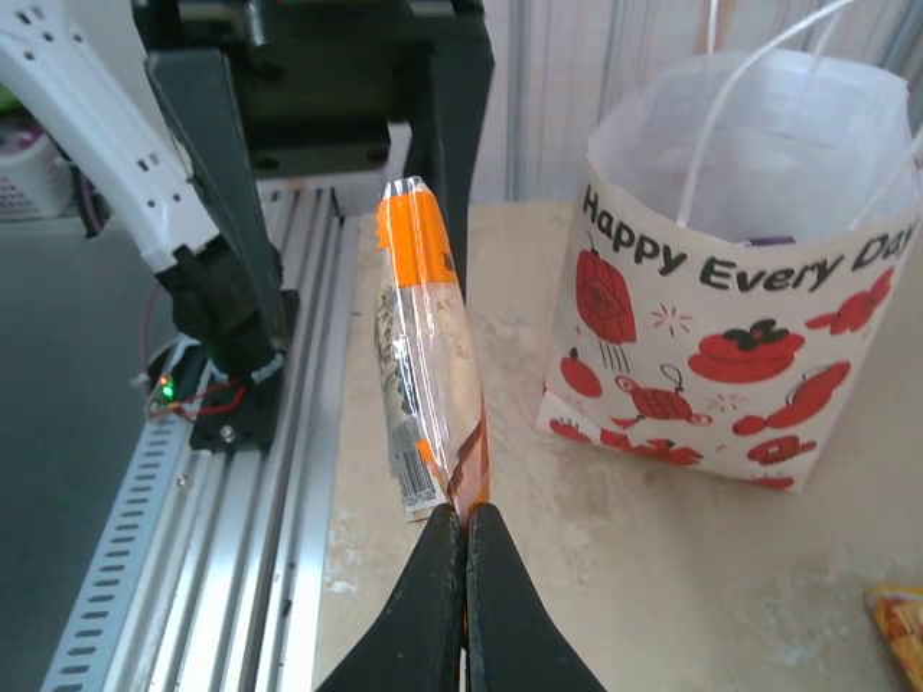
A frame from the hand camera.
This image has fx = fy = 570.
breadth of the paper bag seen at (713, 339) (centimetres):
16.5
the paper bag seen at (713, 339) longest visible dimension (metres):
0.296
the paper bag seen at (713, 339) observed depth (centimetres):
29.1
